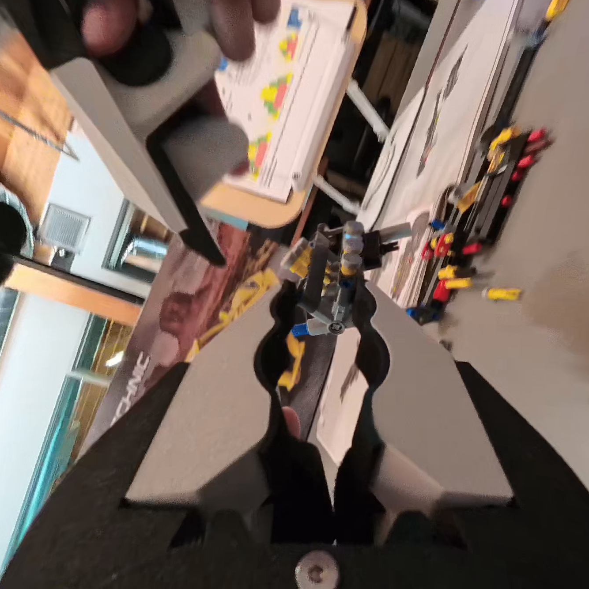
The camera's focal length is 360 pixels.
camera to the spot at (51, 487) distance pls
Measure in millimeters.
It's about 4289 millimeters away.
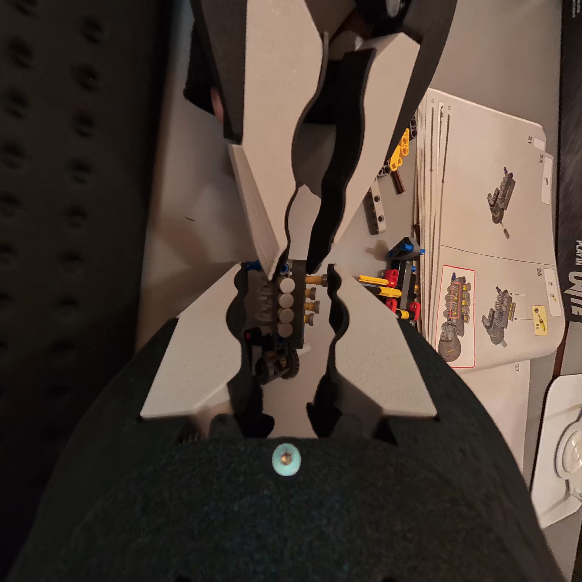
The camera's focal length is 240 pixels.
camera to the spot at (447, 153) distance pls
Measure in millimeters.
It's about 227 millimeters away.
